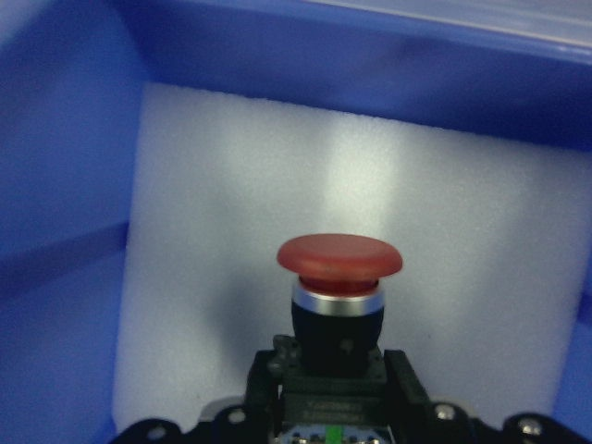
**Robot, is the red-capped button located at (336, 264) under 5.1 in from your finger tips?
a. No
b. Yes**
b.

